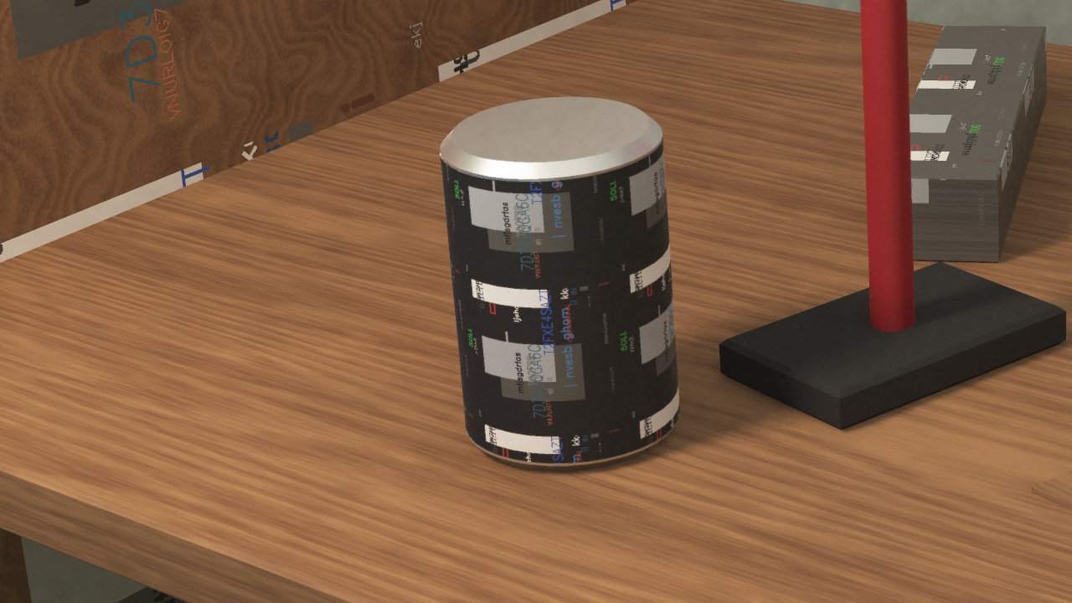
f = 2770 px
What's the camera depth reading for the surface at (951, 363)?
96.0 centimetres

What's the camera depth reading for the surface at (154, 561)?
92.2 centimetres

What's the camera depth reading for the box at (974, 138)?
109.6 centimetres

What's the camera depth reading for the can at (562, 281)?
89.6 centimetres

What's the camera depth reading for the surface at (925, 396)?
95.9 centimetres

